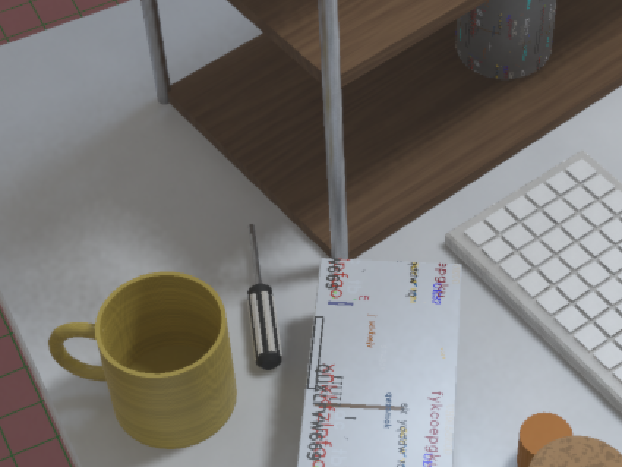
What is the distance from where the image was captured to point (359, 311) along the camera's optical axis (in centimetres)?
103.9

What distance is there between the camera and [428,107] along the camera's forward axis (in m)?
1.22

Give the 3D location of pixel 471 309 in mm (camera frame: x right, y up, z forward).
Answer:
(111, -52, 1111)

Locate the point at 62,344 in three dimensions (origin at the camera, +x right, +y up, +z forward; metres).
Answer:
(-0.160, -0.072, 1.042)

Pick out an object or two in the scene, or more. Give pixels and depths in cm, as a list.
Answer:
- screwdriver (262, 316): 109.3 cm
- box (381, 395): 99.7 cm

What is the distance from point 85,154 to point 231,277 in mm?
166

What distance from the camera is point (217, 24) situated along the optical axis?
130.4cm

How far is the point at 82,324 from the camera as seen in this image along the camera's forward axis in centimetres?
102.7

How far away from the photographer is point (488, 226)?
1.14 meters

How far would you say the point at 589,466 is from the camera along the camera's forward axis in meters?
0.91

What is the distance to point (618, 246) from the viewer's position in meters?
1.12

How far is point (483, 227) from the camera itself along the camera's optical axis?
113.5 centimetres
